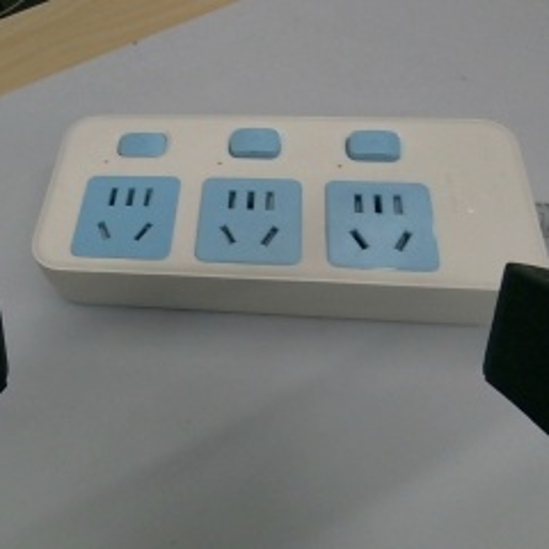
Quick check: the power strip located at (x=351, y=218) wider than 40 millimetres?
yes

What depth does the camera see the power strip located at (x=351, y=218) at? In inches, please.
6.4 inches from the camera.

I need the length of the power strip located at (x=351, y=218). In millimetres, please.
Roughly 163 millimetres.

